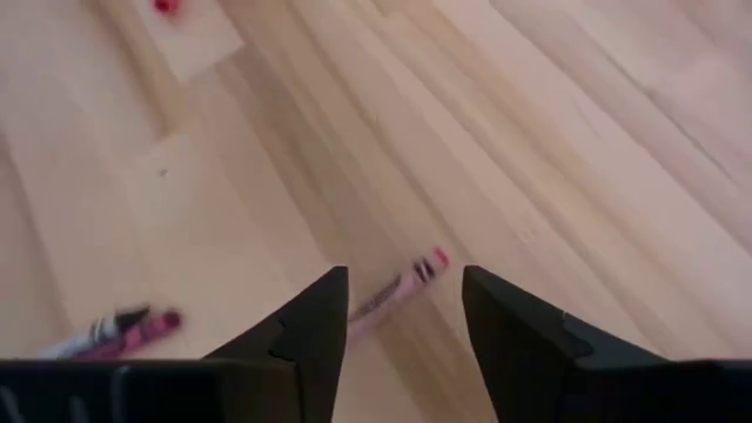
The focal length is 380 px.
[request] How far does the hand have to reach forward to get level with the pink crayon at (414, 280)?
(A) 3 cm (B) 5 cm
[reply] B
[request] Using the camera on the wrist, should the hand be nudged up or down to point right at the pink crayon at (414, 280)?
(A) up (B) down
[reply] B
